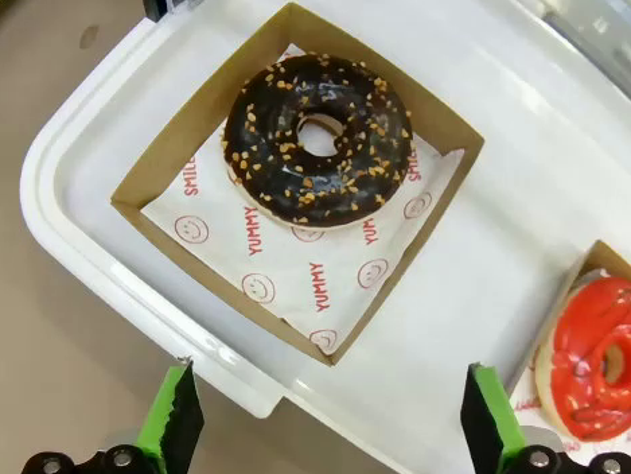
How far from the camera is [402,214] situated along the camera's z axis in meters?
0.254

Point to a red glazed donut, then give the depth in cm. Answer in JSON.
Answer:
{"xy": [603, 358], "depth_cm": 23.4}

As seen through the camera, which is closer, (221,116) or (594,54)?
(221,116)

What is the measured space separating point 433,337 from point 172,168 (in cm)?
16.3

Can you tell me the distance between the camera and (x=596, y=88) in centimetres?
29.0

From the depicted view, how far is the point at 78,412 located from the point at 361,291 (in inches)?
6.45

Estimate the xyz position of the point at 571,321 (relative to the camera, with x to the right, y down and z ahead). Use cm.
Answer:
(13.5, 4.4, 23.1)

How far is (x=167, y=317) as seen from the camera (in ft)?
0.713

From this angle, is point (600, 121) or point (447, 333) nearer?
point (447, 333)

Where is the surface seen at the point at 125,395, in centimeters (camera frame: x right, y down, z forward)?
(-9.9, 8.2, 23.4)

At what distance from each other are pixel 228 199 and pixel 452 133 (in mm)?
124

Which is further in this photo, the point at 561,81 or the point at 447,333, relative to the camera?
the point at 561,81

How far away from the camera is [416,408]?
24.4cm

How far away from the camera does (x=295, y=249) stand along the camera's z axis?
24.9 cm

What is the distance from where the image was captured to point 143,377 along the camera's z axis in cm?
23.6

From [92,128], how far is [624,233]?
329 mm

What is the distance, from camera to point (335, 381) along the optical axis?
0.788ft

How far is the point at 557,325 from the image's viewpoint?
232mm
